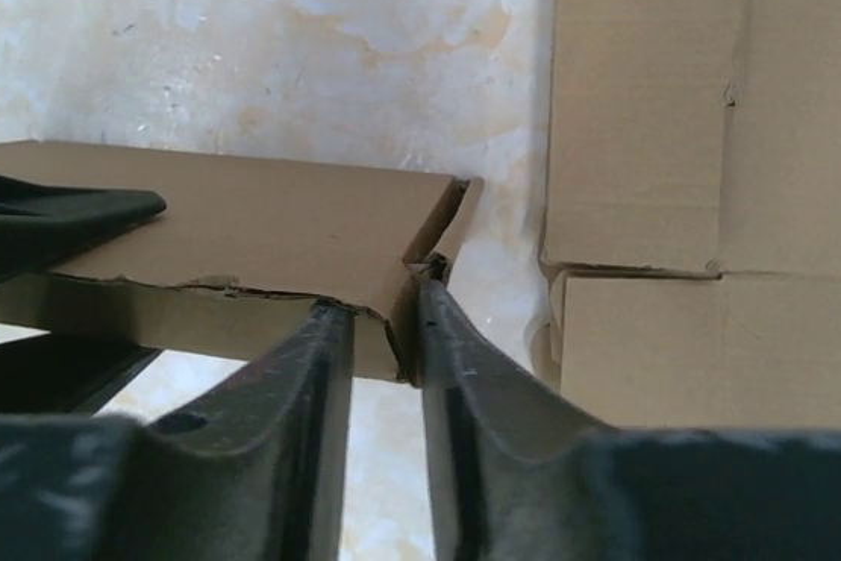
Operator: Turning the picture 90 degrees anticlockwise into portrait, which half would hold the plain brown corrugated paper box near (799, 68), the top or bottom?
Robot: Top.
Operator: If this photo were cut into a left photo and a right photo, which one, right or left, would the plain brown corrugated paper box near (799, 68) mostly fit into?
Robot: Right.
